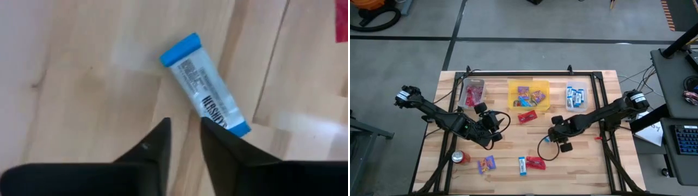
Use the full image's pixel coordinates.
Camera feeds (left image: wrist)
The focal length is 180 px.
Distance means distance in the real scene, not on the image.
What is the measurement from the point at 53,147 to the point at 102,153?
0.127 ft

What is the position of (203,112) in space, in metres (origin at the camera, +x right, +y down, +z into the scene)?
(0.024, 0.012, 0.142)

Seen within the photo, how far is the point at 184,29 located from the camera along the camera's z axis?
145 mm

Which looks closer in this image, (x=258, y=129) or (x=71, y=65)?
(x=71, y=65)

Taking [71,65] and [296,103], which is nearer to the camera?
[71,65]

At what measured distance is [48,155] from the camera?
0.145m

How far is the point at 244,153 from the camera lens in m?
0.065

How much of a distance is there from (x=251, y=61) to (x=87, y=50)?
136 mm

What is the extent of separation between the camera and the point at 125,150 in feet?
0.495

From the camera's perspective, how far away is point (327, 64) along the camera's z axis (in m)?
0.161

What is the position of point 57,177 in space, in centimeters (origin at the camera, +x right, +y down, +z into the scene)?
(-2.3, 1.6, 3.6)

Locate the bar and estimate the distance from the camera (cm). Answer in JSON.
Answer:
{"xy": [205, 91], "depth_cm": 14.1}

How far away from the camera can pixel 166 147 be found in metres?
0.072

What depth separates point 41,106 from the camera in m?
0.140

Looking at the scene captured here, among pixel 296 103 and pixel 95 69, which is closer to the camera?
pixel 95 69

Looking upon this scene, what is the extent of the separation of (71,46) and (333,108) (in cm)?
23.8

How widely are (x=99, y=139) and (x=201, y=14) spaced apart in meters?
0.133

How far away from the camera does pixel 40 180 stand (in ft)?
0.117
